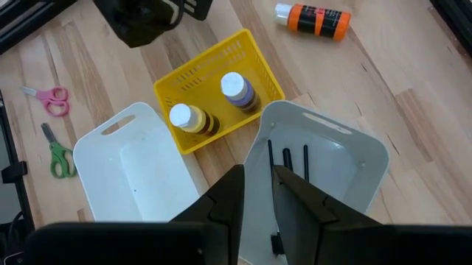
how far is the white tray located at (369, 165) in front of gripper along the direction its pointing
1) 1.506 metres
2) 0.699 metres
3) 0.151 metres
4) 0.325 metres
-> 3
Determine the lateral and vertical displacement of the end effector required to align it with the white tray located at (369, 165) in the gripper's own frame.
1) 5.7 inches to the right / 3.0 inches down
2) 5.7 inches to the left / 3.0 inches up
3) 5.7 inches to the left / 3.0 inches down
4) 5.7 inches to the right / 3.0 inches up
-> 1
